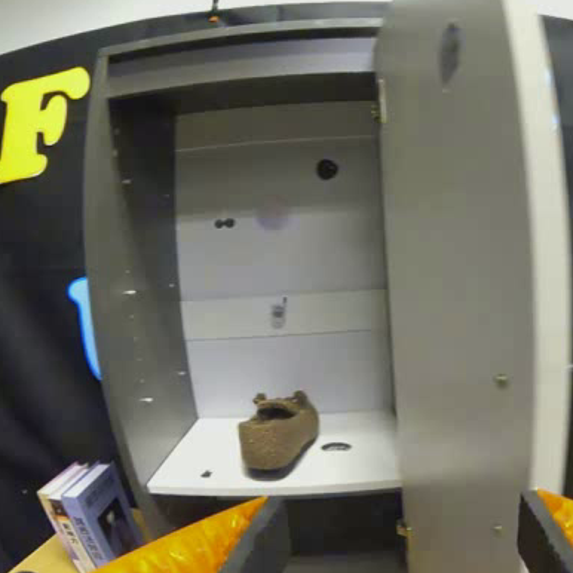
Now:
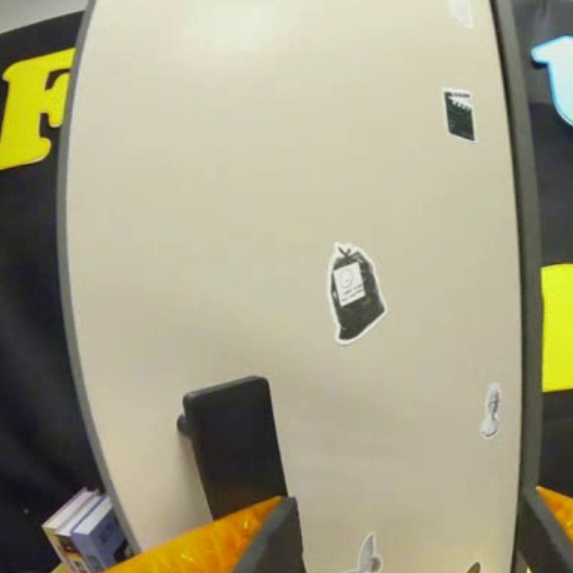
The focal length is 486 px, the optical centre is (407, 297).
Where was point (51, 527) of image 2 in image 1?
[44, 493]
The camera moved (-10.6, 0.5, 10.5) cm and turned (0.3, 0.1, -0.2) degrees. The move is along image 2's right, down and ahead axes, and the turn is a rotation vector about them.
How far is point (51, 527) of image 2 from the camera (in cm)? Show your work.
In image 1: (44, 493)
Lens distortion: too large to triangulate
Estimated depth ≈ 44.9 cm
